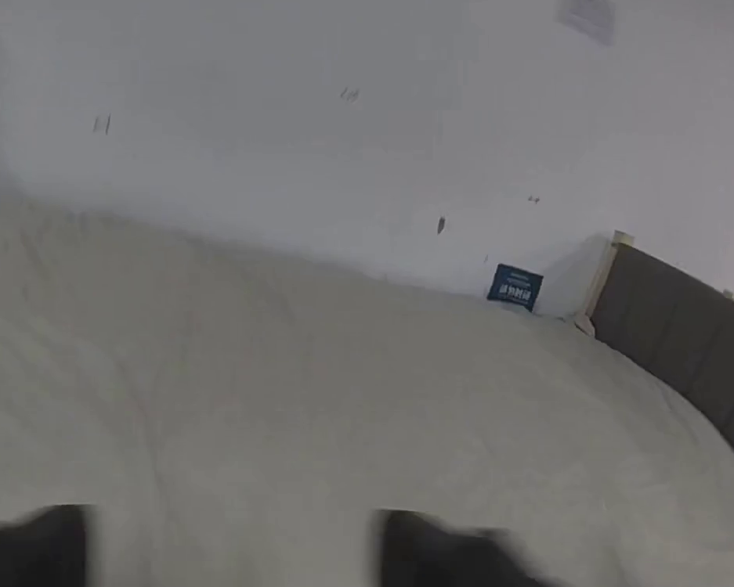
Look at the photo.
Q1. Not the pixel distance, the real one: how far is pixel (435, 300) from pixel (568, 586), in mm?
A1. 826 mm

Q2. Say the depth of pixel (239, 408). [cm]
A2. 48.2 cm

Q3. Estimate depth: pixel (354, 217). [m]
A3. 1.235 m

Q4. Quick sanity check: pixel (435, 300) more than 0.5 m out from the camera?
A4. yes

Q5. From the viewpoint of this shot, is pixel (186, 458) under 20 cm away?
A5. no

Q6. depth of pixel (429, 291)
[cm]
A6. 124.3 cm

